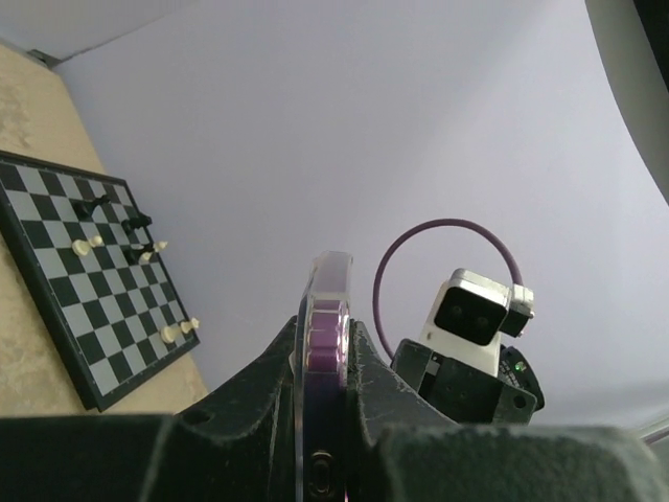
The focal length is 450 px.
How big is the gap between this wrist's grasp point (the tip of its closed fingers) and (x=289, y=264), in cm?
67.3

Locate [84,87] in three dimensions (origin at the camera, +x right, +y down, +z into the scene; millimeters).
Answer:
(-447, -292, 817)

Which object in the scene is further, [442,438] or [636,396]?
[636,396]

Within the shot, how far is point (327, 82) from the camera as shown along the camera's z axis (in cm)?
80.9

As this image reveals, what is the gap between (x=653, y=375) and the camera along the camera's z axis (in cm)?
78.9

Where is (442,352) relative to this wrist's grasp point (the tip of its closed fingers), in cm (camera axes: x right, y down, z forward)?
(7.7, 4.4, 15.7)

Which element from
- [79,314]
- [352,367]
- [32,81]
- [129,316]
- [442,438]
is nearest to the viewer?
[442,438]

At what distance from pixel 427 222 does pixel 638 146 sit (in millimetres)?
1915

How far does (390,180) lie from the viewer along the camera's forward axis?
31.95 inches

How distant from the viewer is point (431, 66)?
807mm

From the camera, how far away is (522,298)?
12.10 inches

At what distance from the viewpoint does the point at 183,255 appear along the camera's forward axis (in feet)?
2.684

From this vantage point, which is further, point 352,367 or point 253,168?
point 253,168

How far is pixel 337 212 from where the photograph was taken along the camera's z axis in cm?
81.3

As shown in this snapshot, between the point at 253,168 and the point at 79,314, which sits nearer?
the point at 79,314

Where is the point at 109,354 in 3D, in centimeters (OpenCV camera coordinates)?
(-27.0, 12.4, 54.6)

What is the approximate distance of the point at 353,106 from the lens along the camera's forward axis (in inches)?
31.87

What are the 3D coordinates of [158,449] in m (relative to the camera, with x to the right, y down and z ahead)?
(-0.015, 0.017, 0.039)

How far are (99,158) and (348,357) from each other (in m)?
0.852

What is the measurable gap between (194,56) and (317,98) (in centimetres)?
23.0

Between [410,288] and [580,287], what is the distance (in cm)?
31.6

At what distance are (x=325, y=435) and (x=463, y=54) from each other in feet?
2.783

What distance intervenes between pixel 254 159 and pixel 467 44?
0.439 m

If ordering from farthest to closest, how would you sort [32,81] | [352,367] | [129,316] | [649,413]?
[649,413], [32,81], [129,316], [352,367]

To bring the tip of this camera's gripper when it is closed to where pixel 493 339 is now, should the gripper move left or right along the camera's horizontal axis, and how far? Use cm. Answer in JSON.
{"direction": "right", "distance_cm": 11.3}

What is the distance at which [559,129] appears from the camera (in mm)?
813

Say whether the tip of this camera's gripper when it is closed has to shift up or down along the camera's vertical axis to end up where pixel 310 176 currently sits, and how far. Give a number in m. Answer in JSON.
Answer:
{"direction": "up", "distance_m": 0.160}
